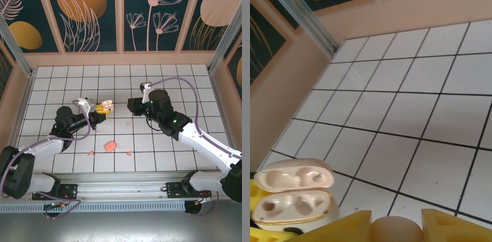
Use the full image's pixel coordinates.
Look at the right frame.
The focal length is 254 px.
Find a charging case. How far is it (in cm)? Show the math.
Location: (292, 208)
Endpoints: (295, 159), (295, 231)
Size in the image = 231 - 159 = 72 px
True size ~ 4.5 cm
Depth = focal length * true size / size in the image = 254 * 4.5 / 72 = 15.9 cm
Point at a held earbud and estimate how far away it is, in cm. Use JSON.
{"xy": [394, 232], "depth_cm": 8.6}
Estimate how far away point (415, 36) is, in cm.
62.0
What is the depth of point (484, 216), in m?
0.323
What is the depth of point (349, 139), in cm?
52.8
